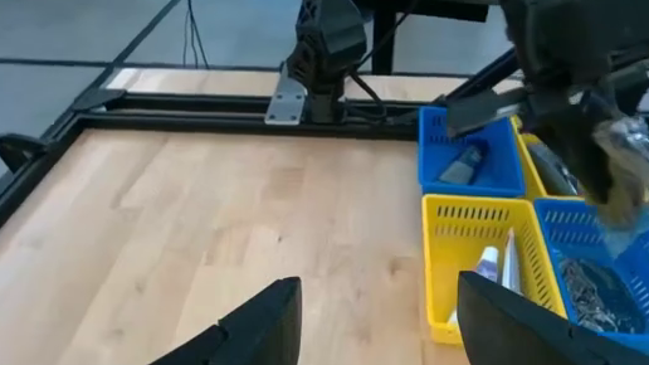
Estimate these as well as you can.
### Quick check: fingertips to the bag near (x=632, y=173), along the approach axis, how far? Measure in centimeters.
15.5 centimeters

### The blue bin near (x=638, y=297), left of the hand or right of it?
right

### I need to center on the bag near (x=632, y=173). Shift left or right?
right

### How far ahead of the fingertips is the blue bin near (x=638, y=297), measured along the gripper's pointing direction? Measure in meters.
0.248 meters

